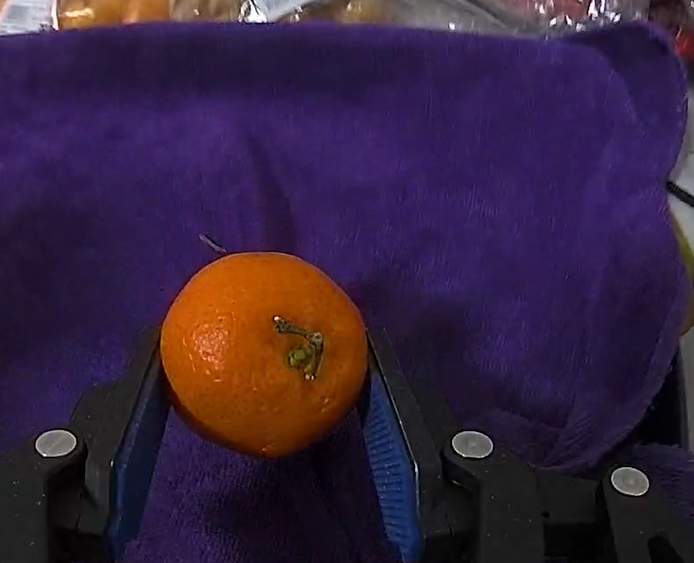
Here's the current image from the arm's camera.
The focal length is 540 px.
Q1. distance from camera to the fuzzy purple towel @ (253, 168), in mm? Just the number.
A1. 182

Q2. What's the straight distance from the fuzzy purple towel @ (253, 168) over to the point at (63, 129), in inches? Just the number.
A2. 3.9

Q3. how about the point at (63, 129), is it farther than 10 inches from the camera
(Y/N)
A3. N

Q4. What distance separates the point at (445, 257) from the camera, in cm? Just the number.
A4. 16.1

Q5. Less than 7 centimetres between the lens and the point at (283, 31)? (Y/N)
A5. N

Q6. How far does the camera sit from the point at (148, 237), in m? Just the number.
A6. 0.170

